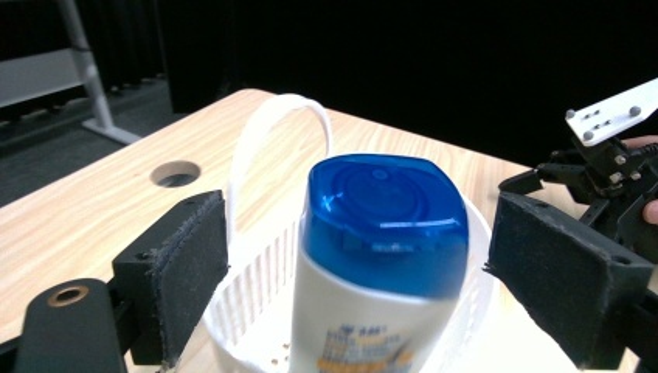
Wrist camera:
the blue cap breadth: 0.043 metres
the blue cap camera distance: 0.083 metres
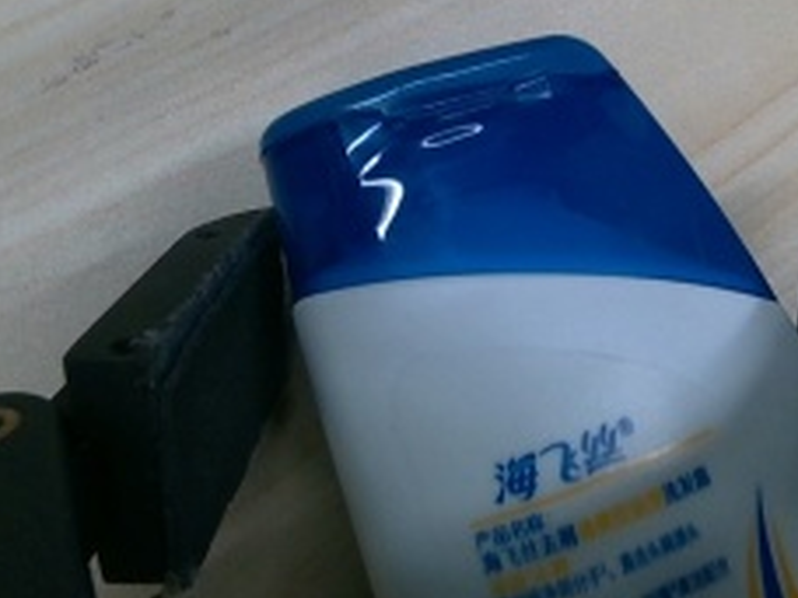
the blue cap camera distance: 0.081 metres
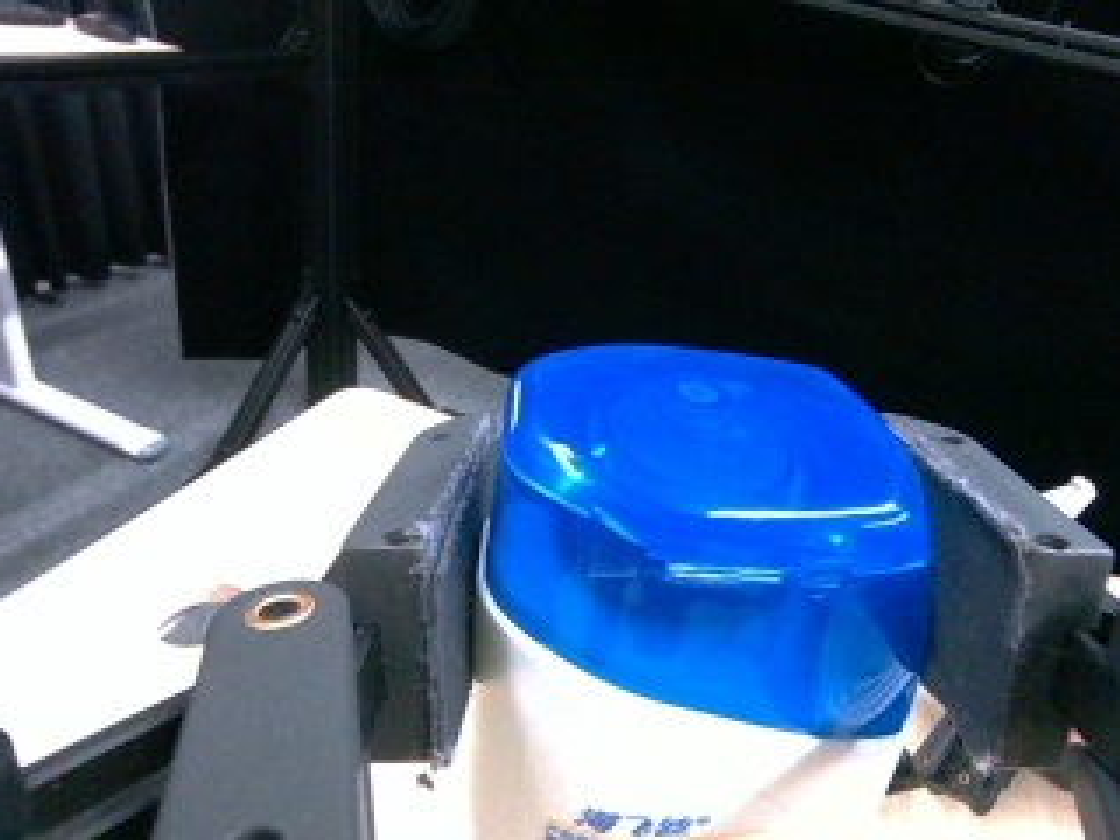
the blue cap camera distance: 0.073 metres
